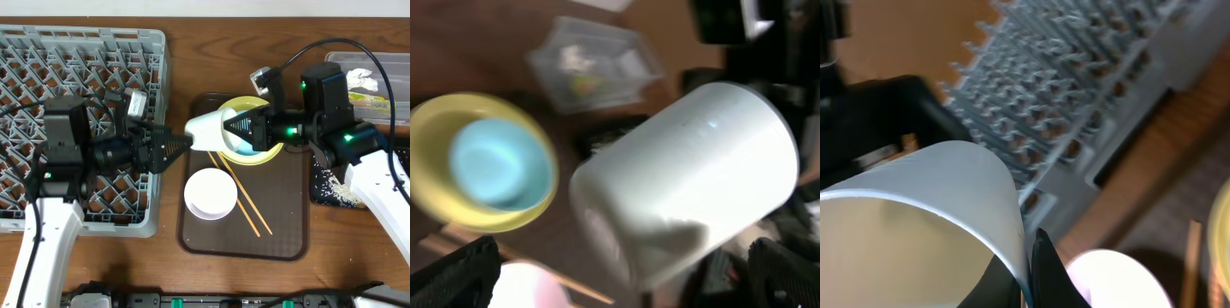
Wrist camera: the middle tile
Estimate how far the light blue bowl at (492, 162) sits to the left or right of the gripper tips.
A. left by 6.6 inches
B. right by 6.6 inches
A.
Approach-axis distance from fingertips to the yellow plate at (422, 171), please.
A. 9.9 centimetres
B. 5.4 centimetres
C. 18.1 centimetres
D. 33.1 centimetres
C.
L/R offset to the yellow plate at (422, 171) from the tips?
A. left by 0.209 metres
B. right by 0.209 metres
A.
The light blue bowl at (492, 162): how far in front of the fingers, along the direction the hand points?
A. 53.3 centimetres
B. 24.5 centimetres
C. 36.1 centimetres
B.
